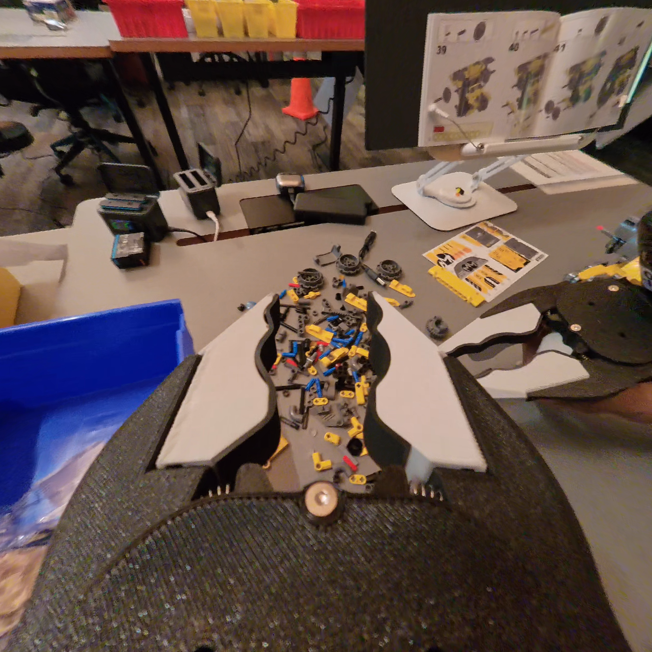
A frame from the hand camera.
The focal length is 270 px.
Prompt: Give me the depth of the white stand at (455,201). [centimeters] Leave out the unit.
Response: 54.8

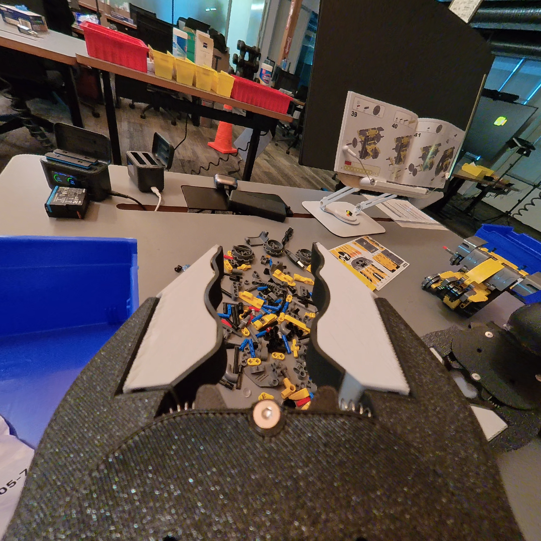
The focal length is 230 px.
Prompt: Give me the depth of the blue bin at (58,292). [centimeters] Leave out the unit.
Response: 19.7

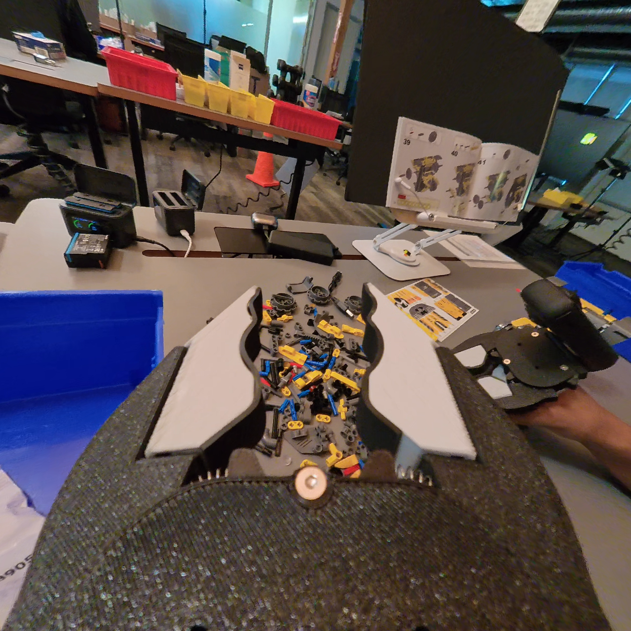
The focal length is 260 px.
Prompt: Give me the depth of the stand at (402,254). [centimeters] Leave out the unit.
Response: 63.8

